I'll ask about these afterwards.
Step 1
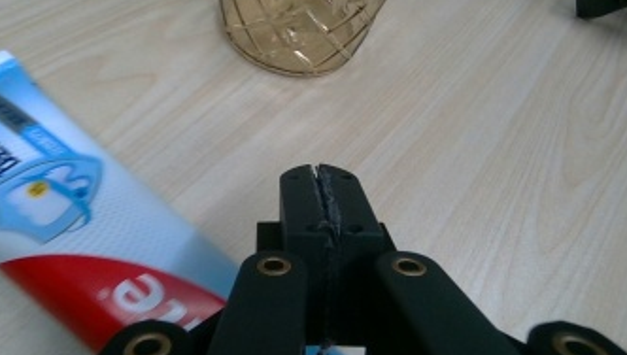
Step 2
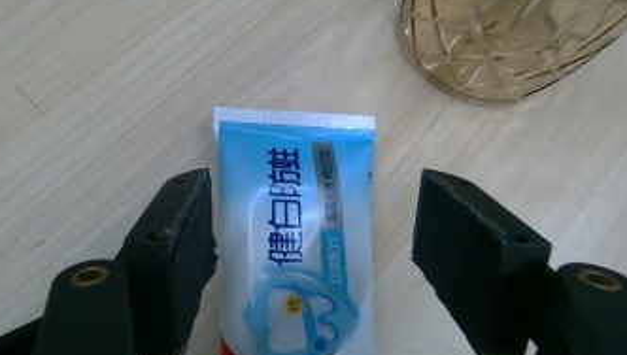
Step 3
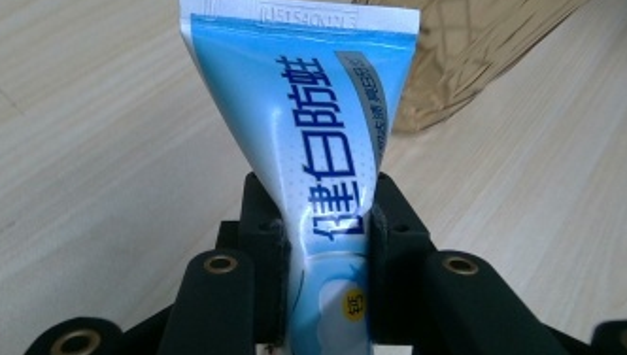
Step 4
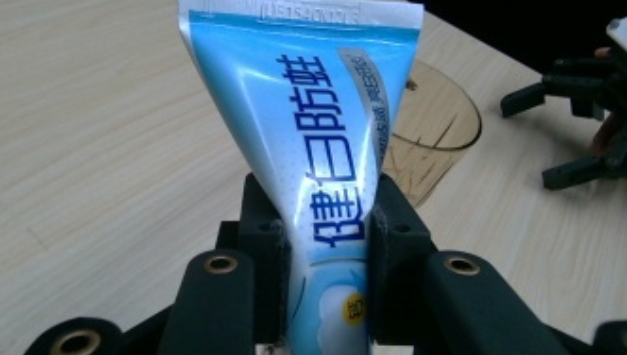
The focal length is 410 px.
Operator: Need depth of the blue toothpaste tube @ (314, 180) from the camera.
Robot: Approx. 3.3 in.
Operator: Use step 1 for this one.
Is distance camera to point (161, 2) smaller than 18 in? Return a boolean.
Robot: True
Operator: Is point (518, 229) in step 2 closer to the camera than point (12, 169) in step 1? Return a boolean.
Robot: True
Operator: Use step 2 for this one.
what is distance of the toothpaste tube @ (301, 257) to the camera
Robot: Approx. 4.7 in.
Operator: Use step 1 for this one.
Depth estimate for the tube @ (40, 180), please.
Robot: Approx. 4.4 in.
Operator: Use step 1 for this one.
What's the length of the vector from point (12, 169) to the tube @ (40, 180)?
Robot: Approx. 0.4 in.
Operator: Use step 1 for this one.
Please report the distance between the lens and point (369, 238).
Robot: Approx. 3.1 in.
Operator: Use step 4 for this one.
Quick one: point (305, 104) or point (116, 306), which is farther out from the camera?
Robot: Point (116, 306).
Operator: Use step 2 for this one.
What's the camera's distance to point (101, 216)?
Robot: Approx. 5.5 in.
